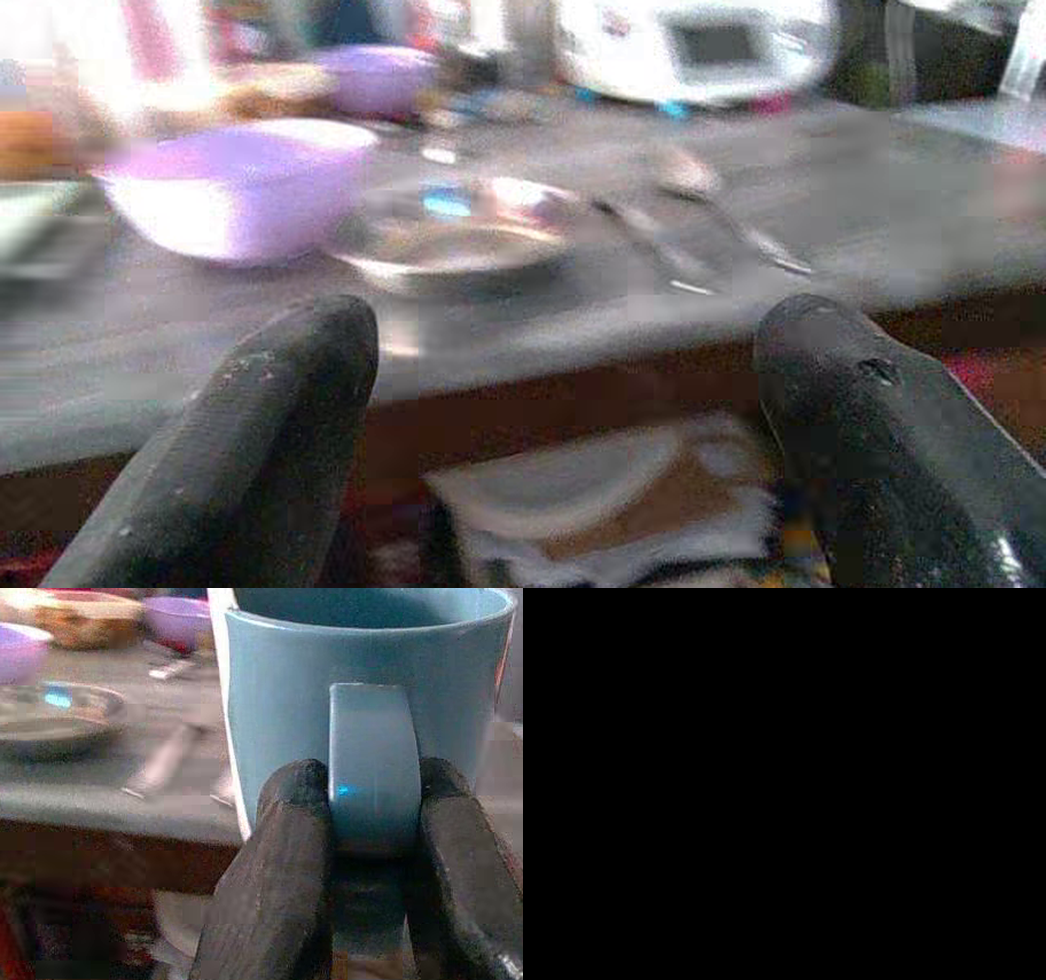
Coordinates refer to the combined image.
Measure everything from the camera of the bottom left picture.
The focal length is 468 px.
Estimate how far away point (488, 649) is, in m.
0.10
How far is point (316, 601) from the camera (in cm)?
16.1
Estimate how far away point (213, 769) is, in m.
0.37
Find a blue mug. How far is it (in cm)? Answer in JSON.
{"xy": [364, 701], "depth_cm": 8.6}
